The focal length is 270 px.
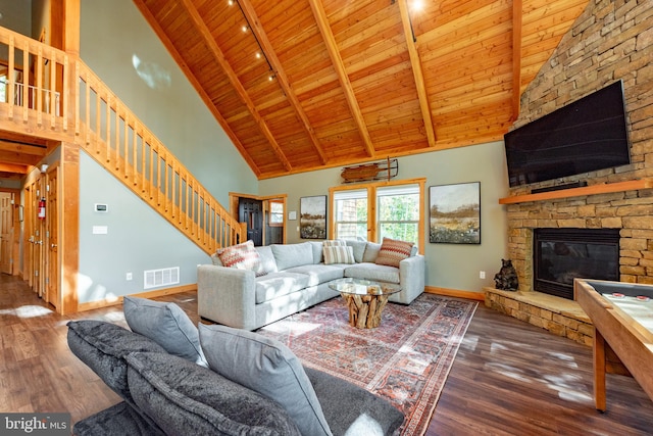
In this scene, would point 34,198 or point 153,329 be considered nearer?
point 153,329

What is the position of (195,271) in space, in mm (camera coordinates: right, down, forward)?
(-2453, 993, 5102)

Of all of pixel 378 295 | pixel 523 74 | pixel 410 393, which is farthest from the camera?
pixel 523 74

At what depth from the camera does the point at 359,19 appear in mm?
4027

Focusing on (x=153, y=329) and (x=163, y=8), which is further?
(x=163, y=8)

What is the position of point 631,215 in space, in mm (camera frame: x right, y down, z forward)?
(3010, -20, 2695)

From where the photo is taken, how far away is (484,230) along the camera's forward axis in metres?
4.37

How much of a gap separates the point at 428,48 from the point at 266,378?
4.62 m

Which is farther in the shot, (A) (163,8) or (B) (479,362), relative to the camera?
(A) (163,8)

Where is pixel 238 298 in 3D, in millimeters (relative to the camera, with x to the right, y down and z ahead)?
(-947, 865, 2926)

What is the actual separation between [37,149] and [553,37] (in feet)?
24.4

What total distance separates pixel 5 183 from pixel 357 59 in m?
7.96

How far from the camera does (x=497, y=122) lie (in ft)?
14.0

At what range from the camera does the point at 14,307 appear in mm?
3740

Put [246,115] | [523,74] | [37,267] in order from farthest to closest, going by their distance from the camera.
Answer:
1. [246,115]
2. [37,267]
3. [523,74]

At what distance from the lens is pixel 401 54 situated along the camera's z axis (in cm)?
414

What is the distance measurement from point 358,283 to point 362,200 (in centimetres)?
258

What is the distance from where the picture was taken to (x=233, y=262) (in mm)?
3336

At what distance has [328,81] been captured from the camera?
4.90 meters

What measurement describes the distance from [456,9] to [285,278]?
413 cm

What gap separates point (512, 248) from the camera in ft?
13.1

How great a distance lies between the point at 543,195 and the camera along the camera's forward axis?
3.36 metres

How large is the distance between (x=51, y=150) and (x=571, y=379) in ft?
21.7
